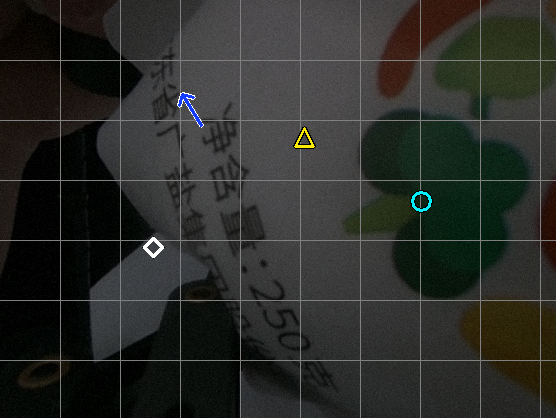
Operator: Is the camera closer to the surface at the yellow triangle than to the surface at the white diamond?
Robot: Yes.
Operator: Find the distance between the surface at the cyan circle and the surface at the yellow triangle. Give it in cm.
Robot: 2.1 centimetres.
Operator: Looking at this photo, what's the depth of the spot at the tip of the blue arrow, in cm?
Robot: 7.7 centimetres.
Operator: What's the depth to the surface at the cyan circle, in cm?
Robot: 5.3 centimetres.
